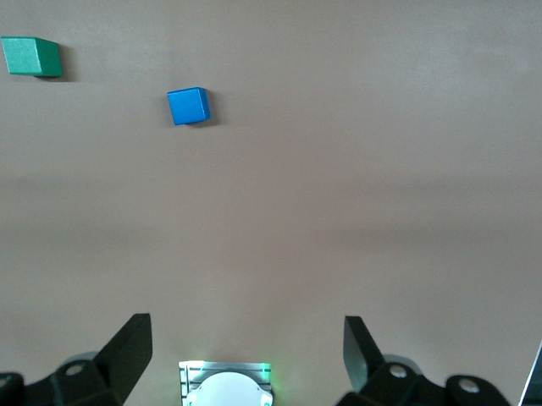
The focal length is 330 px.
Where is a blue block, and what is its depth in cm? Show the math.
Location: (189, 105)
Edges: (185, 88), (192, 121)
Apparent span = sqrt((192 - 185)^2 + (121 - 88)^2) = 34 px
Actual span: about 4.9 cm
Distance = focal length * actual span / apparent span = 330 * 4.9 / 34 = 47.6 cm
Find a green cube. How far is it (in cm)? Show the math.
Location: (30, 55)
Edges: (30, 74), (32, 37)
Apparent span = sqrt((32 - 30)^2 + (74 - 37)^2) = 37 px
Actual span: about 5.1 cm
Distance = focal length * actual span / apparent span = 330 * 5.1 / 37 = 45.5 cm
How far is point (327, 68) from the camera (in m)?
0.524
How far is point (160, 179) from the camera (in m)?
0.576
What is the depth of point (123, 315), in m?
0.661
